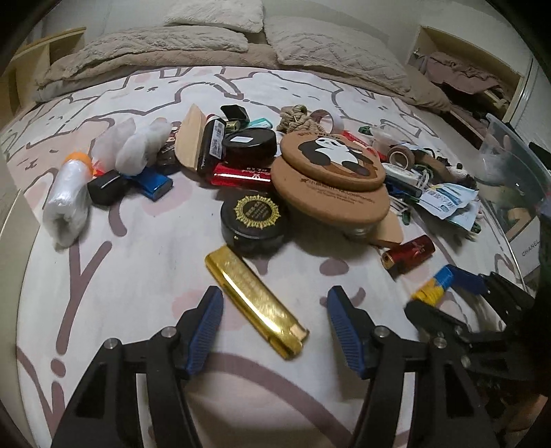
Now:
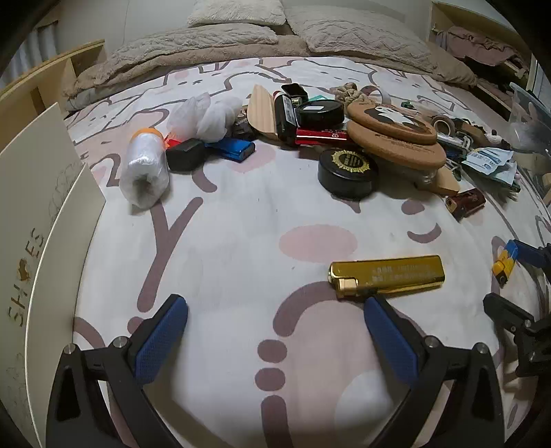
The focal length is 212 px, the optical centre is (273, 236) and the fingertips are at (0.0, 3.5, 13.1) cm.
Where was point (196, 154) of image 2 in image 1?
[114, 189]
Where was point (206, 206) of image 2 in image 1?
[113, 253]
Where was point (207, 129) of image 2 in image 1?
[124, 162]
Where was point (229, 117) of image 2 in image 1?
[154, 145]
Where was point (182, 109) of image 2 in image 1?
[106, 135]
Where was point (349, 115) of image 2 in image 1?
[281, 149]
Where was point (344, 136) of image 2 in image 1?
[267, 177]
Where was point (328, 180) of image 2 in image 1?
[228, 234]
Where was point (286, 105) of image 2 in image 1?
[215, 132]
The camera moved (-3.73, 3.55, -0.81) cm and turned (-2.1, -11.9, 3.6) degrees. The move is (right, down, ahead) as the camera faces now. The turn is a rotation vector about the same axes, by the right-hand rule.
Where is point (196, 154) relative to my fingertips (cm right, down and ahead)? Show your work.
Same point in image 1: (114, 189)
Lens distortion: significant, but it mostly cancels in the depth
Corrected for the turn = (114, 189) rotated by (2.1, 11.9, -3.6) degrees = (171, 195)
Disparity in y = 195 - 154 = 41 px
Pixels from centre = 195 - 236 = -41 px
Depth = (focal length * move down - pixels from centre * move ahead) / disparity = (212 * 3.55 - (-41) * (-0.81)) / 41 = (752.6 - 33.21) / 41 = 719.39 / 41 = 17.5 cm
Right of the camera ≈ -7.1 cm
Down from the camera ≈ -7.6 cm
Offset = (right, down, depth) - fingertips = (-7.1, -7.6, 17.5) - (0.0, 3.5, 13.1) = (-7.1, -11.1, 4.4) cm
Between the fingers? no
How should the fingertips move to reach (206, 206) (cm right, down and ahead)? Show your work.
Same point in image 1: (113, 253)
Lens distortion: too large to triangulate
Depth by eye ≈ 15.0 cm
Right of the camera ≈ -5.0 cm
Down from the camera ≈ -2.2 cm
Offset = (right, down, depth) - fingertips = (-5.0, -2.2, 15.0) - (0.0, 3.5, 13.1) = (-5.0, -5.7, 1.9) cm
Between the fingers? no
